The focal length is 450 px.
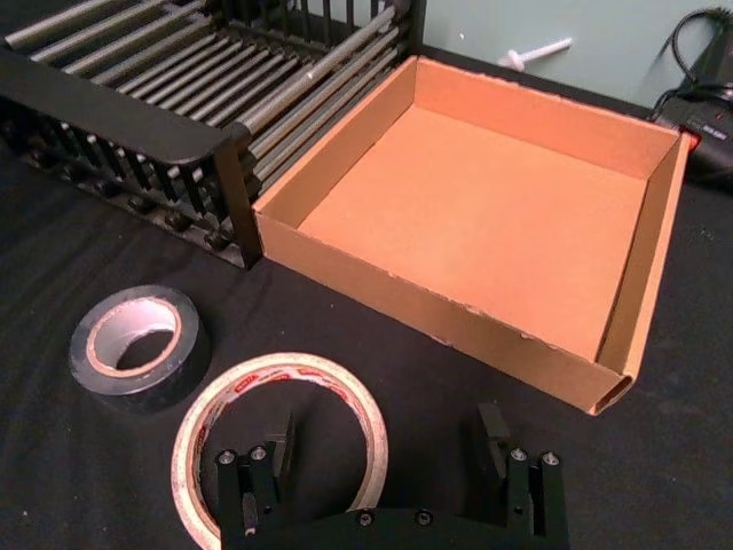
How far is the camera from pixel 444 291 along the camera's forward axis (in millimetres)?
256

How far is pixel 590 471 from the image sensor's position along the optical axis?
197mm

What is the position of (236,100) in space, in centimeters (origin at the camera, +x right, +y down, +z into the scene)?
(-10.6, -14.4, 35.7)

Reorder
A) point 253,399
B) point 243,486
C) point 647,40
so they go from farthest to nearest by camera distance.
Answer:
1. point 647,40
2. point 253,399
3. point 243,486

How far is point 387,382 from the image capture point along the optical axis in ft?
0.727

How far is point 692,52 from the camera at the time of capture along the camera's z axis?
34.9 cm

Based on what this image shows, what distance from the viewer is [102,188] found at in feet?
0.950

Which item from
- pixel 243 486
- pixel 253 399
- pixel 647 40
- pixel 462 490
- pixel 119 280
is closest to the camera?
pixel 243 486

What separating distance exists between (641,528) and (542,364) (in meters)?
0.075

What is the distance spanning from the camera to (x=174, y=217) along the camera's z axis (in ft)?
0.888

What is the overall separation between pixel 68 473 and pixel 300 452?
0.330ft

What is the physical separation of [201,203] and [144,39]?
0.208 metres

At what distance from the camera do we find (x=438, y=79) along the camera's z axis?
1.158ft

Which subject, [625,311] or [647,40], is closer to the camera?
[625,311]

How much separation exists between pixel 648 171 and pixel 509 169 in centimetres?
9.7

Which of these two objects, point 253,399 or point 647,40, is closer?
point 253,399

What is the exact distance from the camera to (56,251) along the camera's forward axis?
0.893ft

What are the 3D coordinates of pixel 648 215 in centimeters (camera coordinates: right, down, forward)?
(17.1, -4.0, 27.3)

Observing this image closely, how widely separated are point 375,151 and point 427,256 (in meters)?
0.107

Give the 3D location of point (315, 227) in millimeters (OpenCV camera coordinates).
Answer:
(-34, -34, 285)

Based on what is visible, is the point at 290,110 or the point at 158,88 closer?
the point at 290,110

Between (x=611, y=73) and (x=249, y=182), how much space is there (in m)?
0.338

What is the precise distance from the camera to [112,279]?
26.0 cm
